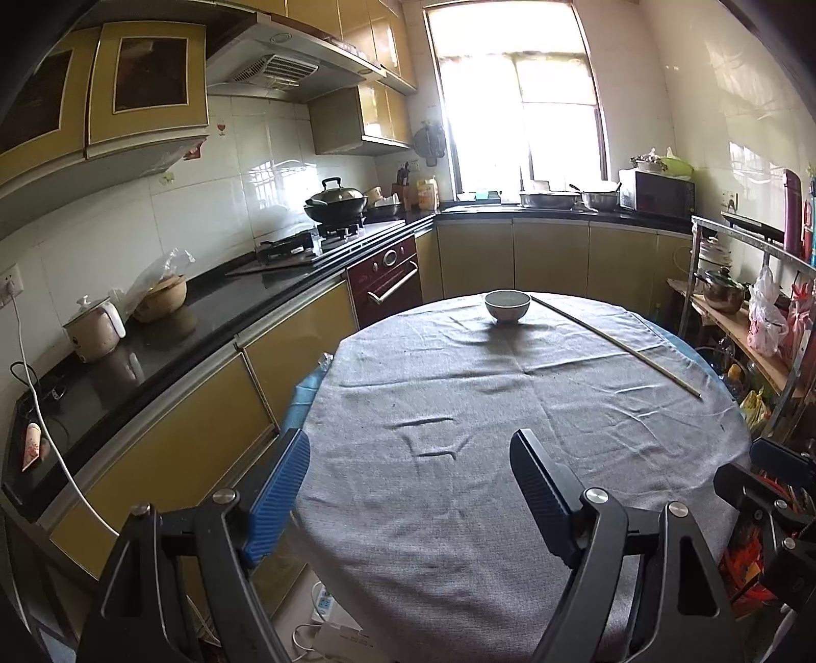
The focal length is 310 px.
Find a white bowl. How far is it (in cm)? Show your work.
Location: (506, 305)
Opposite edges: (485, 306), (529, 306)
Size in the image = 529 - 485 = 44 px
True size ~ 10.2 cm
Depth = focal length * true size / size in the image = 310 * 10.2 / 44 = 71.9 cm
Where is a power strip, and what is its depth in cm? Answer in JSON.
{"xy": [327, 607], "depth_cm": 62.1}
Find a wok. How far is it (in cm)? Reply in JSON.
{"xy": [335, 201], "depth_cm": 124.0}
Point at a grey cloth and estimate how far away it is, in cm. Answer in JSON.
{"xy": [459, 484], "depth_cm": 36.5}
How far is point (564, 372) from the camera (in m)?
0.53
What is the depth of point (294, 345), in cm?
71.5
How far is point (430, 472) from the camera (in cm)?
38.9
